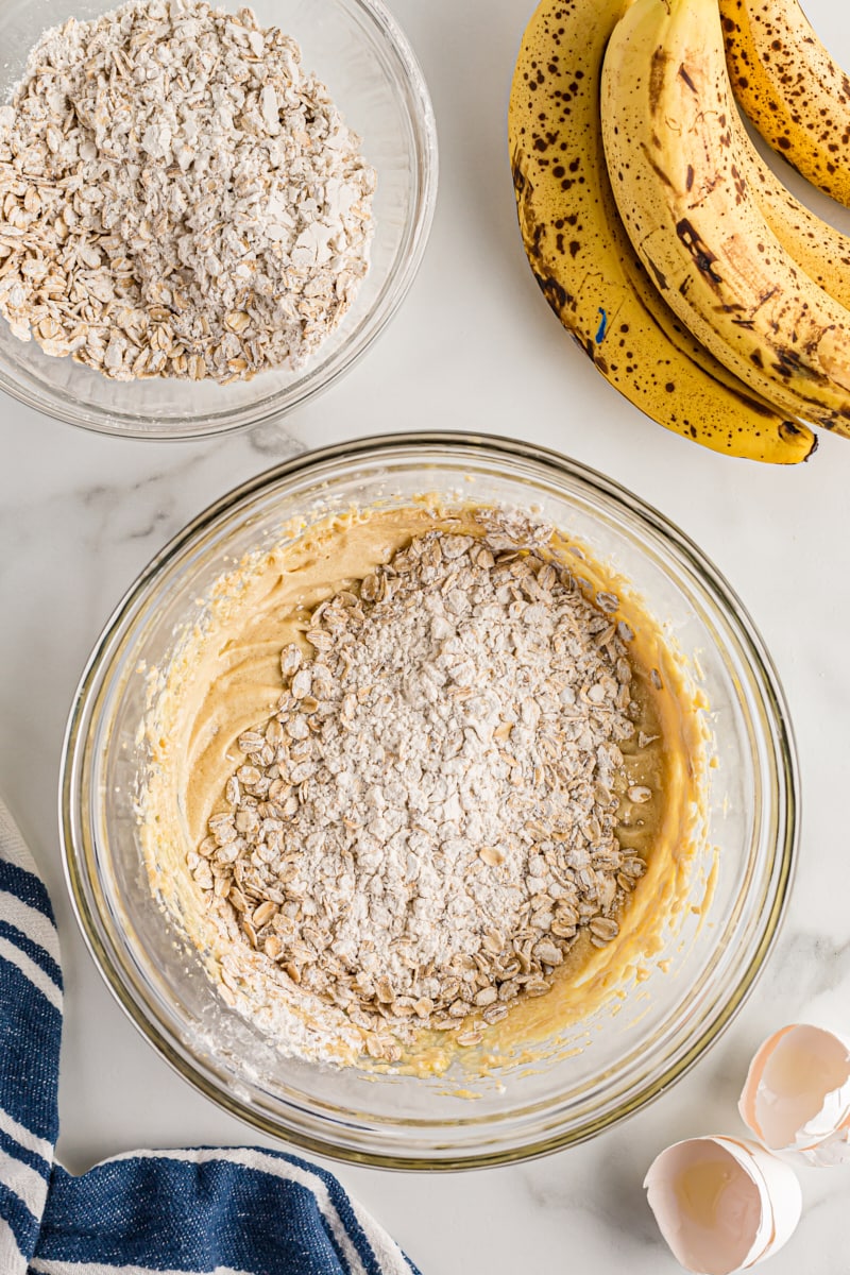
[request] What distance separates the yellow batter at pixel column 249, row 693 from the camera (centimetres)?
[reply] 43.8 centimetres, roughly.
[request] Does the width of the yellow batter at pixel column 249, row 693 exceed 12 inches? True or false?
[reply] false
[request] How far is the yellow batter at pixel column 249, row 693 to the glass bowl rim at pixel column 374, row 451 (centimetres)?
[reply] About 8.8 centimetres, straight-line.
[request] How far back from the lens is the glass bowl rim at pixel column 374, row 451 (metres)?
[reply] Close to 0.416 metres.
